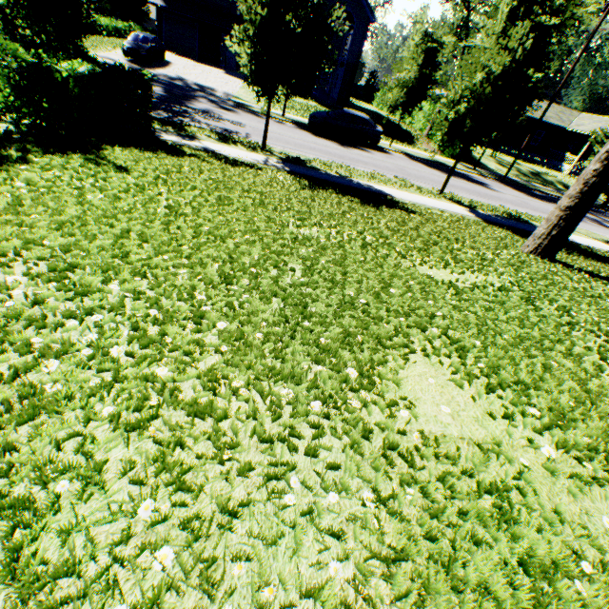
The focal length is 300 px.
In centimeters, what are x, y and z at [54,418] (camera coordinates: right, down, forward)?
(-140, 64, 171)

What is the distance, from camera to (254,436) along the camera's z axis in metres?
1.92

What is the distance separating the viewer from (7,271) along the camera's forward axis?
8.65 feet

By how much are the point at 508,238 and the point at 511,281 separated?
548 cm

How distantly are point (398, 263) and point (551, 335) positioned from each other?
2.34 metres

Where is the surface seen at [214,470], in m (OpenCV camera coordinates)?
(-0.50, 0.93, 1.70)

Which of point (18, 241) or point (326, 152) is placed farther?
point (326, 152)

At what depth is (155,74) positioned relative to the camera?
2227cm

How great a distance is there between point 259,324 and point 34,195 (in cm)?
375

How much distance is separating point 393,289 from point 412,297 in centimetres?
26

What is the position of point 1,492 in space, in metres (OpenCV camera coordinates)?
(-1.37, 0.85, 1.38)

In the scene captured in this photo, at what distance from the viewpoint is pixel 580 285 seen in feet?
23.3

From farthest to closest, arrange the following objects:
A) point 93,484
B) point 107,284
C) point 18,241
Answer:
point 18,241
point 107,284
point 93,484

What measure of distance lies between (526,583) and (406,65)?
24910 millimetres

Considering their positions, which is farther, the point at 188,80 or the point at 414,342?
the point at 188,80

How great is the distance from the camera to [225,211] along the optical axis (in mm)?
5359

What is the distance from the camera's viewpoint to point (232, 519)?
5.02 ft

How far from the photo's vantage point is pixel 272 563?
139cm

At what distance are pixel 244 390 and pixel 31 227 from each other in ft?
10.3

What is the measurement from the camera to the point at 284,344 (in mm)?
2631

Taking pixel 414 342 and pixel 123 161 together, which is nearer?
pixel 414 342

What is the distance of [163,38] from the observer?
31469 mm

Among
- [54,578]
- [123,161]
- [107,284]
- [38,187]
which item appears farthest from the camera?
[123,161]
